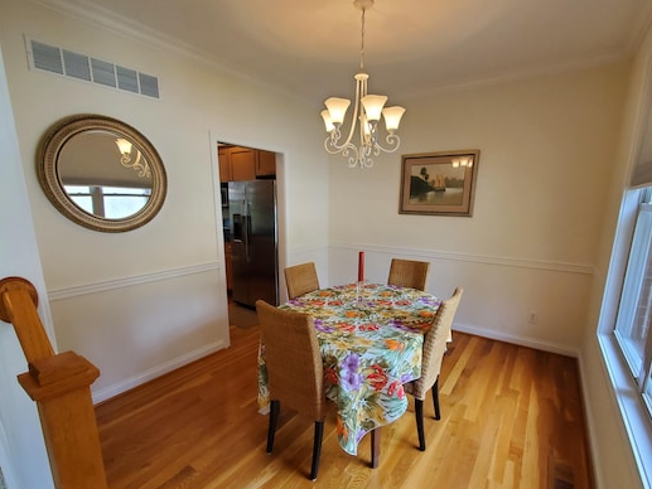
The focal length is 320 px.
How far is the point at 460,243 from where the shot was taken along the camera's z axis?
3388mm

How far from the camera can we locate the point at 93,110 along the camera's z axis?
7.03 feet

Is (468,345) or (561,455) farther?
(468,345)

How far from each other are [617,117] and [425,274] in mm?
1945

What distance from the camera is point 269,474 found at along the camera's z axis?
1644 mm

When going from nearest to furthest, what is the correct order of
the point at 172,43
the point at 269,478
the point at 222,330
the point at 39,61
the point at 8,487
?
the point at 8,487, the point at 269,478, the point at 39,61, the point at 172,43, the point at 222,330

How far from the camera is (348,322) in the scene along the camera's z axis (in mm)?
1880

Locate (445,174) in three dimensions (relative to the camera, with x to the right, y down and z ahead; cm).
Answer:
(126, -72, 341)

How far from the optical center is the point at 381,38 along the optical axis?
2.40 metres

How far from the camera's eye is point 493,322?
3285 millimetres

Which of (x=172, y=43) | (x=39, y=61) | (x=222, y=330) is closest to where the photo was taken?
(x=39, y=61)

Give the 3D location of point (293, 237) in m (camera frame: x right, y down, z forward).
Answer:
(-0.39, -0.06, 3.80)

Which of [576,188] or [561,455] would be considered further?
[576,188]

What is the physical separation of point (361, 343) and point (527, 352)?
2329 mm

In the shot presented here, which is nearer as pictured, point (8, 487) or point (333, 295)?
point (8, 487)

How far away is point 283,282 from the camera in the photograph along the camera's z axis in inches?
150

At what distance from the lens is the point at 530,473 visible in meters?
1.66

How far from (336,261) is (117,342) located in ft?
8.80

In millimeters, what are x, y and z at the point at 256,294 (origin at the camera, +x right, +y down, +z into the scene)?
(-899, 667, 4111)

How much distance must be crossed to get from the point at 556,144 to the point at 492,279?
1.33 meters

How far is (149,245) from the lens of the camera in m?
2.47

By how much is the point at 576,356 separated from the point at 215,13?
399cm

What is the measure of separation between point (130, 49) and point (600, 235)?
12.8ft
